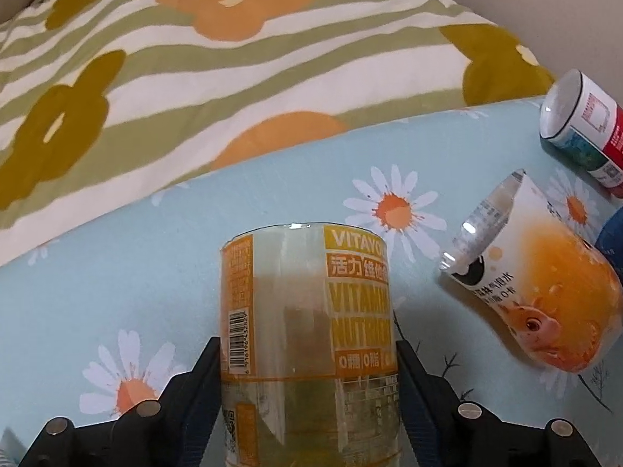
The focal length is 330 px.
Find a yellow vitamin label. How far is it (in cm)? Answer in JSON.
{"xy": [308, 357], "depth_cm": 8.1}
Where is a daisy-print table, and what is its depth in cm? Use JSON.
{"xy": [109, 298], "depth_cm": 13.8}
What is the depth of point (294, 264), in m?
0.088
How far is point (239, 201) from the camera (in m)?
0.158
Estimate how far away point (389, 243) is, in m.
0.157
